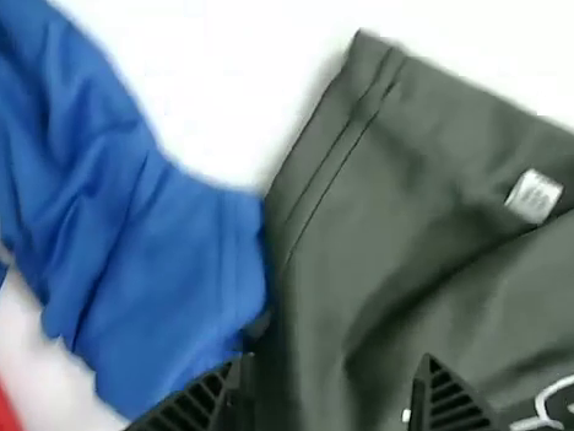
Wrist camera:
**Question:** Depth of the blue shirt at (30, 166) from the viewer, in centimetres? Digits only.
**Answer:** 18.8

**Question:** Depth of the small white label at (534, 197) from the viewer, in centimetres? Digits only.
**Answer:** 19.4

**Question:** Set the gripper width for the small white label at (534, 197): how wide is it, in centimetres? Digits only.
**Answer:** 1.6

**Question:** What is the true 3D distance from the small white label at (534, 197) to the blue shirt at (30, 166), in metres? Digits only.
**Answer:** 0.173

